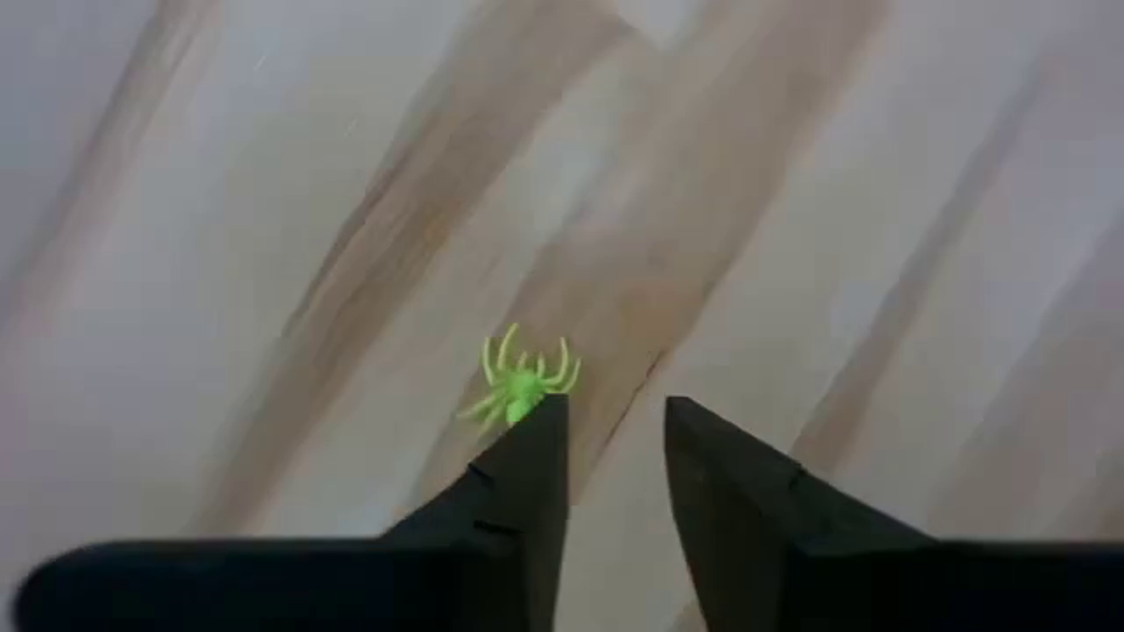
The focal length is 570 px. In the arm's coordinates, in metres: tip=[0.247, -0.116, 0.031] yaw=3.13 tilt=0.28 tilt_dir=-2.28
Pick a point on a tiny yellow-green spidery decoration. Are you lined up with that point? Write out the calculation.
Tiny yellow-green spidery decoration: pixel (520, 385)
Going straight down, the gripper lands at: (578, 373)
Error right in the picture ≈ -0.015 m
Error up in the picture ≈ -0.002 m
Picture right, in the arm's axes = (cos(yaw), sin(yaw)) = (cos(3.13), sin(3.13)) = (-1.000, 0.012)
Picture up, in the arm's axes = (-sin(yaw), cos(yaw)) = (-0.012, -1.000)
Move = error right · picture right + error up · picture up = -0.015 · (-1.000, 0.012) + (-0.002) · (-0.012, -1.000) = (0.015, 0.002) m
Goal = tip + move = (0.247, -0.116) + (0.015, 0.002) = (0.262, -0.114) m
Distance to move = √(0.015² + 0.002²) = 0.015 m
Lined up (within 0.02 m)? 0.015 < 0.02, so yes
